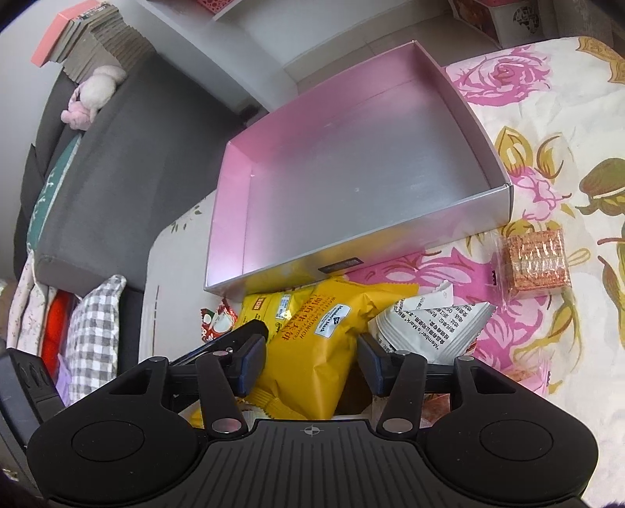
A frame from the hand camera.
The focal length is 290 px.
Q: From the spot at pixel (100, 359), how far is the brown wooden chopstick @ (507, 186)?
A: Not found.
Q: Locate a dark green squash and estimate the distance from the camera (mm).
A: Not in view.
